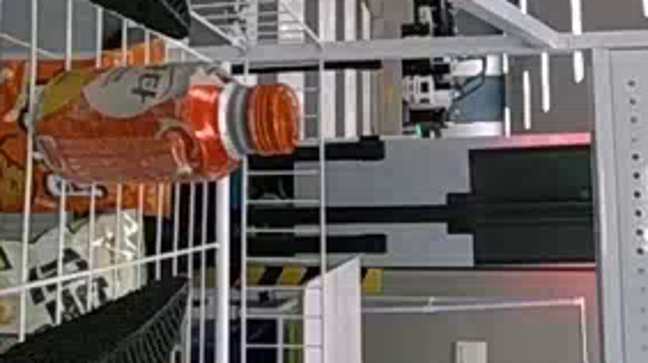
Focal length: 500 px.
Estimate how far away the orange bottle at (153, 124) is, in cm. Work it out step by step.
Real size ≈ 13.6 cm
Opposite edges: (35, 124), (299, 124)
Size in pixels = 299 - 35 = 264 px
Depth = focal length · real size / size in pixels = 500 · 13.6 / 264 = 25.8 cm
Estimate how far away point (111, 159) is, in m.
0.253
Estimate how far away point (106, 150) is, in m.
0.251
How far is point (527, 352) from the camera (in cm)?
194.8
